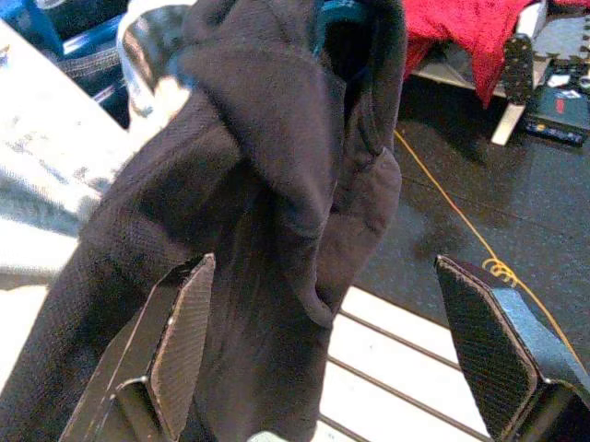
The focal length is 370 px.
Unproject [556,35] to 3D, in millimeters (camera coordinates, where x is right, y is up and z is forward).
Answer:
(677, 469, 967)

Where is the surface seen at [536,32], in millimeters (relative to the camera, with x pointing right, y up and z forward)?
(596, 454, 921)

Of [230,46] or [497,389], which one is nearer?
[497,389]

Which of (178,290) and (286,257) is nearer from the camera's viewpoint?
(178,290)

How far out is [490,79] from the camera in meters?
1.001

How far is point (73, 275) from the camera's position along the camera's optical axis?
0.095m

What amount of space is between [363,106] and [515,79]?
969 mm

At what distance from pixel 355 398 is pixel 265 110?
0.851 metres

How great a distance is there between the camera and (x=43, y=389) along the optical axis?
93 millimetres

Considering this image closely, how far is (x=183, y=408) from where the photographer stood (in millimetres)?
81

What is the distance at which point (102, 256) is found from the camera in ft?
0.313

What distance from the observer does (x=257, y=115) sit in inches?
4.22

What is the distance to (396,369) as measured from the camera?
0.859 metres

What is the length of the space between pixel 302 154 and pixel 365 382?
0.833 meters

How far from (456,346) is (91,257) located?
0.098 meters

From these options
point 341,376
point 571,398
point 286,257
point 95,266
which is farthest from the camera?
point 341,376

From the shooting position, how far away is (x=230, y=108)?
0.105m

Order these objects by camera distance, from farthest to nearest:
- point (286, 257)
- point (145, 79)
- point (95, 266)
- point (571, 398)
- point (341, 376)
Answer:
point (341, 376) → point (145, 79) → point (286, 257) → point (95, 266) → point (571, 398)

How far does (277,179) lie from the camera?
117 mm

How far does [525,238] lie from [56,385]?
3.895 feet

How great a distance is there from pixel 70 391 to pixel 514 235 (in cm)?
117.6

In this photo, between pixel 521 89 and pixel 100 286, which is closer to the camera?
pixel 100 286

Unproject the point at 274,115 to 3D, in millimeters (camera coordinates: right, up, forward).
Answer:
(-6, 30, 110)
